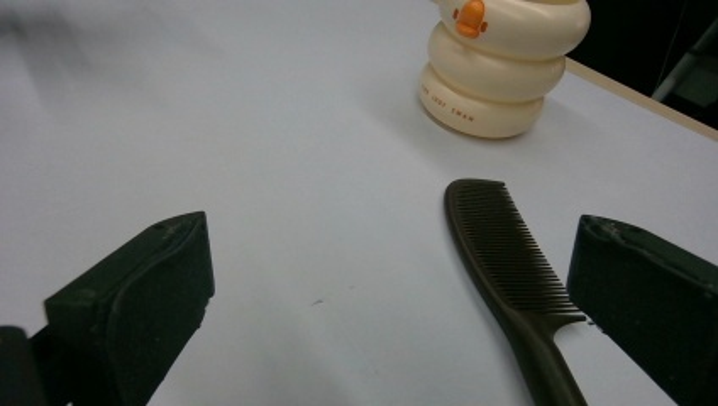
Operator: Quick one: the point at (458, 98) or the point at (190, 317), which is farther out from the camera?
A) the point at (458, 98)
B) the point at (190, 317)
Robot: A)
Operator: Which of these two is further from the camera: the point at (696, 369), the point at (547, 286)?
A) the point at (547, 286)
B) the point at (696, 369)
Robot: A)
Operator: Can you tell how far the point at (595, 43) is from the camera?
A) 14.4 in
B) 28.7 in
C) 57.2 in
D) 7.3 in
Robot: C)
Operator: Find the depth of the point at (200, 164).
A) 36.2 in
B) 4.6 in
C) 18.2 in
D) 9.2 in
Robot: D)
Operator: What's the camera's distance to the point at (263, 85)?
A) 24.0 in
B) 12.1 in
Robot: B)
